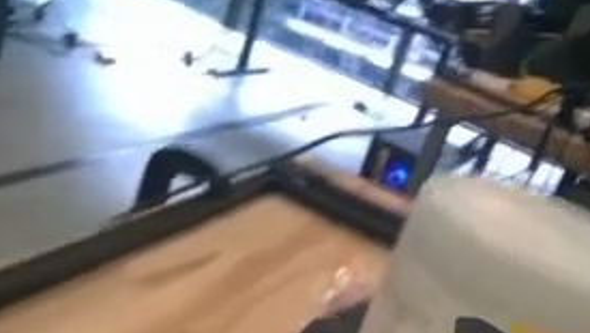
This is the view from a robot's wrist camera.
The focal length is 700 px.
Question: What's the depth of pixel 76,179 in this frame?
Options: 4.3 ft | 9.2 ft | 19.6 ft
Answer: 9.2 ft

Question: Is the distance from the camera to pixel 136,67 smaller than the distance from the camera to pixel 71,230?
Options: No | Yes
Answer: No

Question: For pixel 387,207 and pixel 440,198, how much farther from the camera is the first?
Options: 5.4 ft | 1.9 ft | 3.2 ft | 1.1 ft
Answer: 1.9 ft

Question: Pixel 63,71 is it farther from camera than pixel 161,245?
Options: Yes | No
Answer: Yes

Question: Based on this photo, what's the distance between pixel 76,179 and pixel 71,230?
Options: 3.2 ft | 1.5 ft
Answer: 1.5 ft

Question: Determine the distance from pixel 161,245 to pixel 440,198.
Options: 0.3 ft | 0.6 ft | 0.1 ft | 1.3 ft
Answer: 1.3 ft

